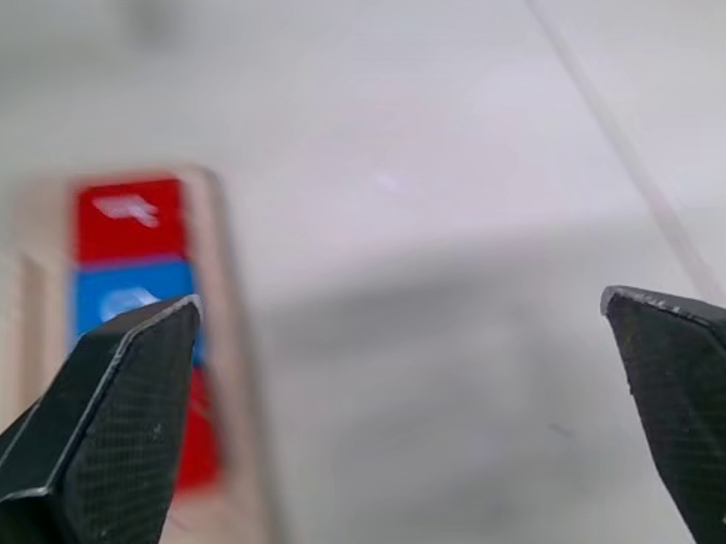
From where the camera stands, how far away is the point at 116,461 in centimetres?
6.6

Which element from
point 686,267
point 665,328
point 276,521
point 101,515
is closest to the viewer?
point 101,515

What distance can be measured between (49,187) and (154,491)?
12.8cm

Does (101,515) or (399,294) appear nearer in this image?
(101,515)

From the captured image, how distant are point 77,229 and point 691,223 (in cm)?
20.2

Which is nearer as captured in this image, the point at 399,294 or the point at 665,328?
the point at 665,328

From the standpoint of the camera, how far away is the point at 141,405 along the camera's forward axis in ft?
0.241

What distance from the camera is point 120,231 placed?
16.5 centimetres

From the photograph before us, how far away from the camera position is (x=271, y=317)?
165mm

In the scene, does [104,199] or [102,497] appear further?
[104,199]

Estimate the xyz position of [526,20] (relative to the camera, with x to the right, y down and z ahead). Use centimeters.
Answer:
(7.1, -10.9, 25.4)

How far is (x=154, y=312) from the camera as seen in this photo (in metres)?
0.085

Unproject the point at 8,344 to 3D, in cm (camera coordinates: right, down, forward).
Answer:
(-9.1, 1.9, 14.7)

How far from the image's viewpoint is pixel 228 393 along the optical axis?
0.498 feet

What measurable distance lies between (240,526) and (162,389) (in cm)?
7.0

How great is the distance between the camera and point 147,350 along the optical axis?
7.7 cm

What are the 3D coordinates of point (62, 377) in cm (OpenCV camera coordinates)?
(-3.5, 1.2, 6.6)

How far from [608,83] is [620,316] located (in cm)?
17.5

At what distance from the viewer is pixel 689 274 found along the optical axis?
19.5 cm

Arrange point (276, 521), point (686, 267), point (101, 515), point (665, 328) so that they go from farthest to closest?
point (686, 267) > point (276, 521) > point (665, 328) > point (101, 515)

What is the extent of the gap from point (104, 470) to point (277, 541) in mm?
84

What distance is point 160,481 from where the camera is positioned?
0.259ft

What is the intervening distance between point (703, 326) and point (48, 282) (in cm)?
15.2
